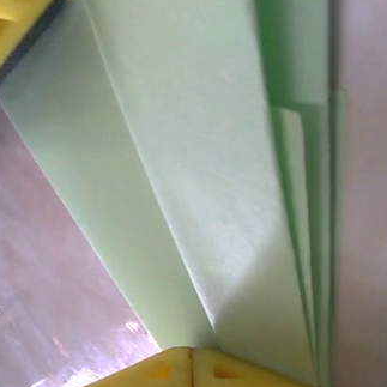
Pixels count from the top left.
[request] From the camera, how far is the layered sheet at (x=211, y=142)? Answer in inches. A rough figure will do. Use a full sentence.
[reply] Relative to the camera, the layered sheet at (x=211, y=142) sits at a depth of 3 in.
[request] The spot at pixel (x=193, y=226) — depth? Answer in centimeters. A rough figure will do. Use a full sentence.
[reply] The estimated depth of the spot at pixel (x=193, y=226) from the camera is 8 cm.
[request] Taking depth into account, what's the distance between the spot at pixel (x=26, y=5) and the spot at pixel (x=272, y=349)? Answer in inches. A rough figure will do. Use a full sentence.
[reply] The real-world distance between the spot at pixel (x=26, y=5) and the spot at pixel (x=272, y=349) is approximately 3 in.
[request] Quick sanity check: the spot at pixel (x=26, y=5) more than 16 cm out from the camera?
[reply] no
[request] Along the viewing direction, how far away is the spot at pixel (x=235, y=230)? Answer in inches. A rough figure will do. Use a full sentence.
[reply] The spot at pixel (x=235, y=230) has a depth from the camera of 3 in.
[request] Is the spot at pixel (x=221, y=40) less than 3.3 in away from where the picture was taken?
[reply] yes
